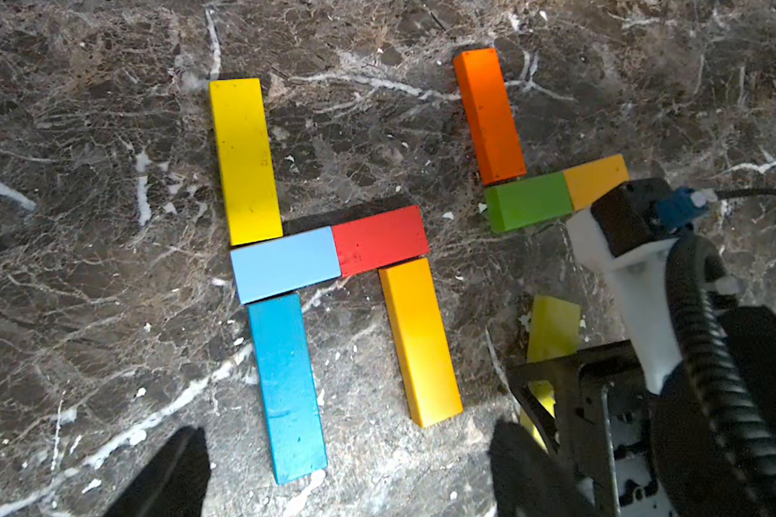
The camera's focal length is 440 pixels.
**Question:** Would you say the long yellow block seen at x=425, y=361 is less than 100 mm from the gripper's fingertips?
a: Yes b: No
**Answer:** b

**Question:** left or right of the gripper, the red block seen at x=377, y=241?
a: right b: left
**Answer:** a

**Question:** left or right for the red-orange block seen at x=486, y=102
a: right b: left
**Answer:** a

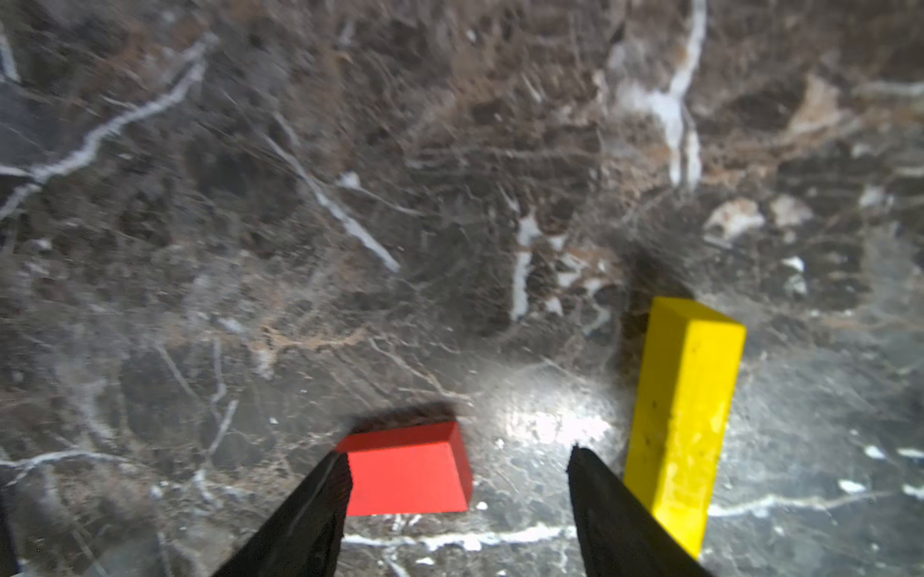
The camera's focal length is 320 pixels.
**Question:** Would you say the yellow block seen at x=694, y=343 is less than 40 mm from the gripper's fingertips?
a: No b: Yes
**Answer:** a

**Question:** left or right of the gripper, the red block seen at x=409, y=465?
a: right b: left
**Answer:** b

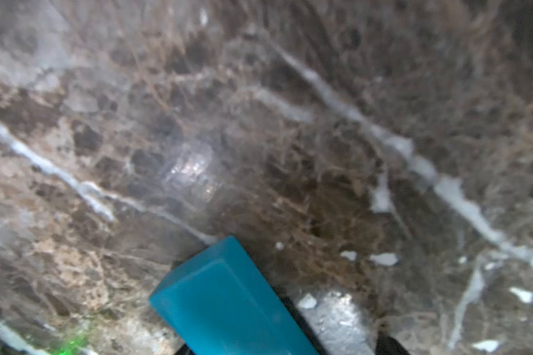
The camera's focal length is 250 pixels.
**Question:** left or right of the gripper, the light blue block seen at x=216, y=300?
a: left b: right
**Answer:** a

